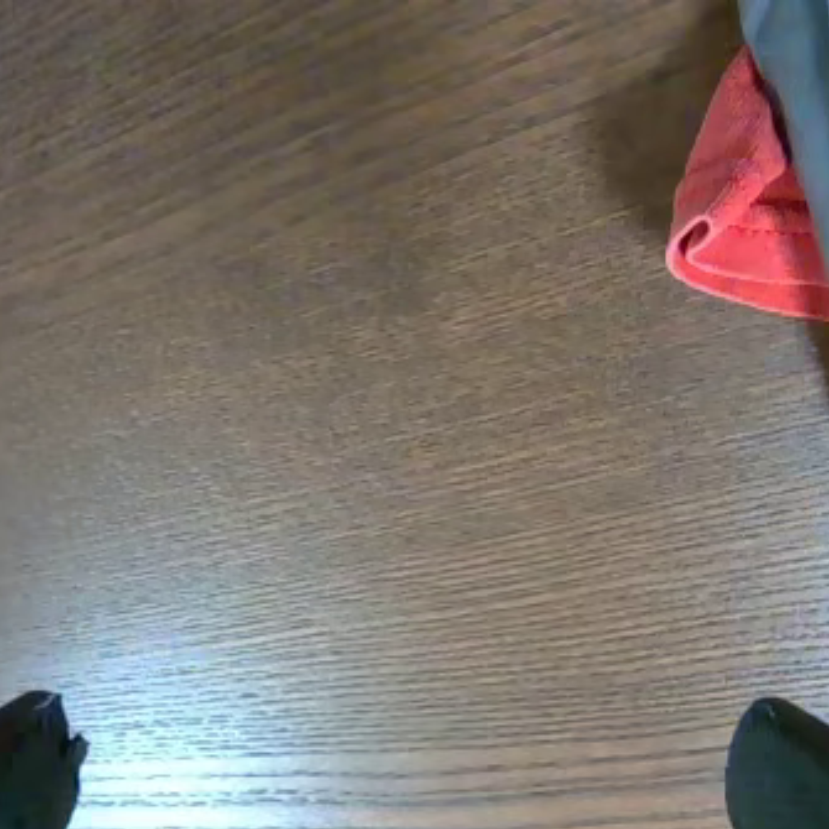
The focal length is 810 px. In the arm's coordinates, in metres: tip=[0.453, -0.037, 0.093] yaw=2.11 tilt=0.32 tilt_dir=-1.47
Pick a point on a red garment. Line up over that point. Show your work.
Red garment: at (741, 251)
Where the gripper would land: (526, 473)
Error right in the image ~ 0.039 m
Error up in the image ~ 0.052 m
Image right, in the arm's axes = (cos(yaw), sin(yaw)) = (cos(2.11), sin(2.11)) = (-0.513, 0.858)
Image up, in the arm's axes = (-sin(yaw), cos(yaw)) = (-0.858, -0.513)
Move = error right * image right + error up * image up = 0.039 * (-0.513, 0.858) + 0.052 * (-0.858, -0.513) = (-0.065, 0.007) m
Goal = tip + move = (0.453, -0.037) + (-0.065, 0.007) = (0.388, -0.030) m
Distance to move = sqrt((-0.065)**2 + 0.007**2) = 0.065 m
Lined up already (within 0.02 m)? 0.065 >= 0.02, so no
